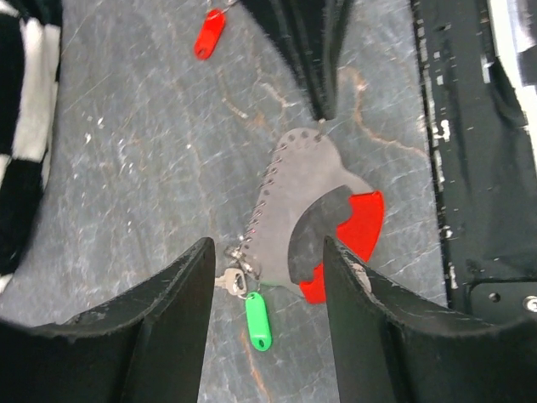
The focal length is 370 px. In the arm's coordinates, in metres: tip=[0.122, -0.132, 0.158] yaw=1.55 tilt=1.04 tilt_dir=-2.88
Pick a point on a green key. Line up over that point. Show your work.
Green key: at (257, 320)
Going straight down, the gripper lands at: (352, 240)
Gap right in the picture ≈ -0.080 m
Gap up in the picture ≈ -0.066 m
Picture right, in the arm's axes = (cos(yaw), sin(yaw)) = (cos(1.55), sin(1.55)) = (0.021, 1.000)
Picture up, in the arm's axes = (-sin(yaw), cos(yaw)) = (-1.000, 0.021)
Move = gap right × picture right + gap up × picture up = -0.080 × (0.021, 1.000) + (-0.066) × (-1.000, 0.021) = (0.064, -0.081) m
Goal = tip + move = (0.122, -0.132) + (0.064, -0.081) = (0.186, -0.213) m
Length of the move = √(0.064² + (-0.081)²) = 0.103 m
Lined up already (within 0.02 m)? 0.103 ≥ 0.02, so no
